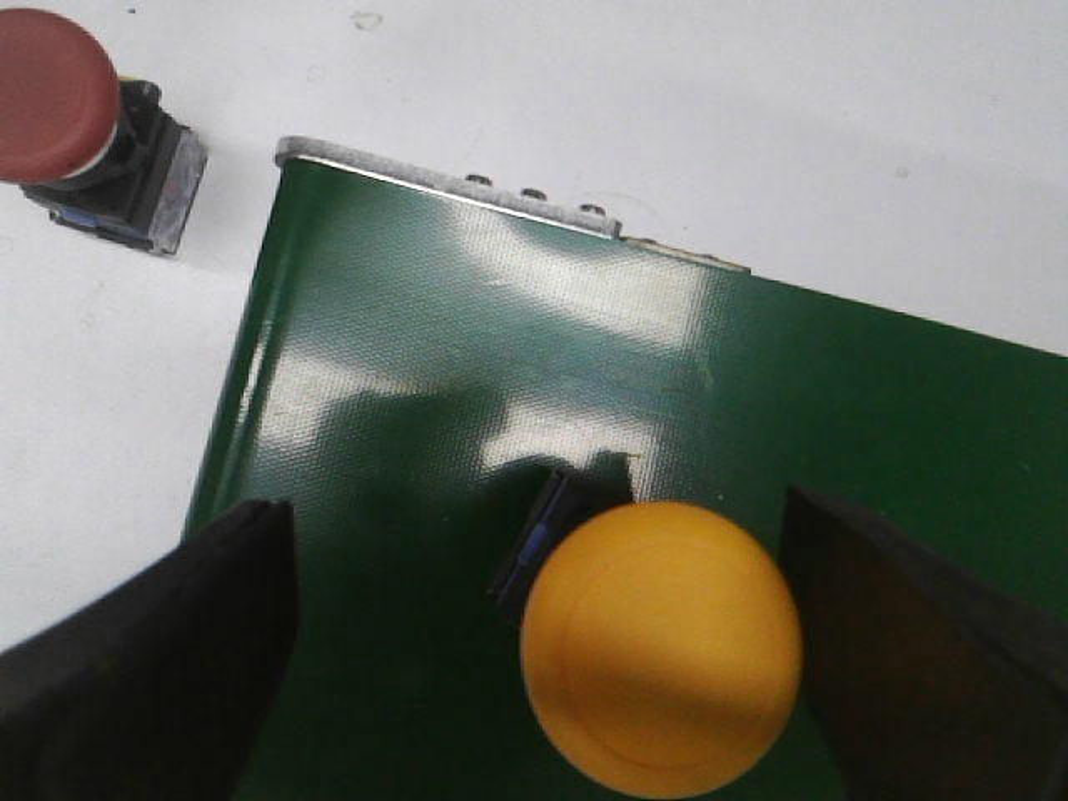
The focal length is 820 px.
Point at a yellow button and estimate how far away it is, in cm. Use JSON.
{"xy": [661, 633], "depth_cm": 10.3}
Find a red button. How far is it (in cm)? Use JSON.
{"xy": [57, 74], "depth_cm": 17.6}
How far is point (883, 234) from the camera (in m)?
0.27
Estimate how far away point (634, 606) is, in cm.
10.3
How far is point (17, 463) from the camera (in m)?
0.24
